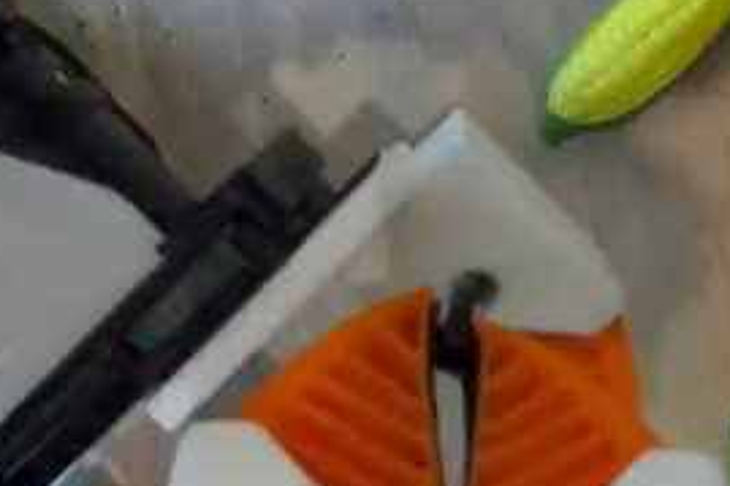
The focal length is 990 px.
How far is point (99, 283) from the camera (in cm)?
19.5
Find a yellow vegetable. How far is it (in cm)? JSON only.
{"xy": [647, 39], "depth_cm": 33.5}
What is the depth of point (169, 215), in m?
0.224
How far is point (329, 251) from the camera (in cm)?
19.6
